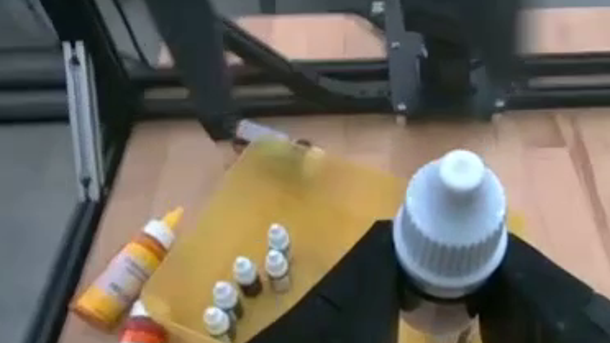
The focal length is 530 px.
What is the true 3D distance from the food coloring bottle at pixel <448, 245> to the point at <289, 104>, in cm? Roughly 52.8 centimetres.
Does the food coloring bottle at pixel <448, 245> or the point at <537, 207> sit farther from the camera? The point at <537, 207>.
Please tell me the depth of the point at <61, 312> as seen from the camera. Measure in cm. Roughly 48.3 centimetres.
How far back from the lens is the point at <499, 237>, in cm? Roughly 7.9 centimetres.
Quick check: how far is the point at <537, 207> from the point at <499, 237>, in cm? Roughly 45.4 centimetres.
